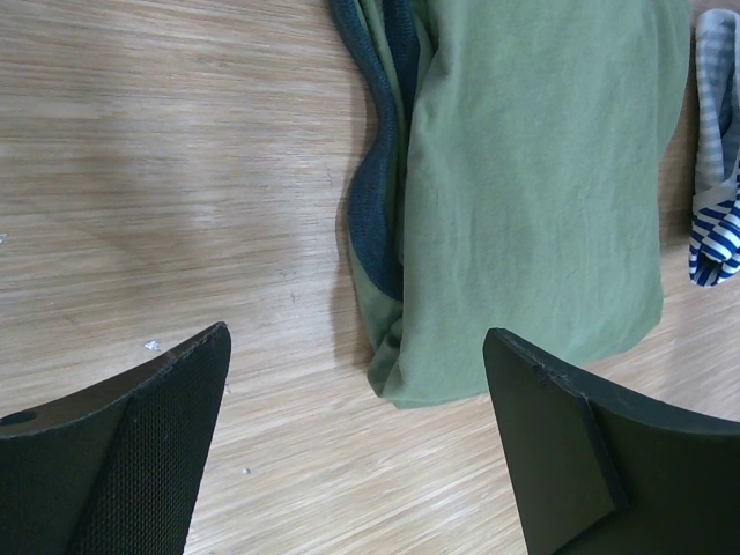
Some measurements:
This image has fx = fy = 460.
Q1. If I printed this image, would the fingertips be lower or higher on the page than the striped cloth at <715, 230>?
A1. lower

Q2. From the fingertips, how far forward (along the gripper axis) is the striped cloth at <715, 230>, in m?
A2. 0.151m

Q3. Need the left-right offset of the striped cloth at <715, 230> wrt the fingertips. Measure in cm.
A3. 25.3cm right

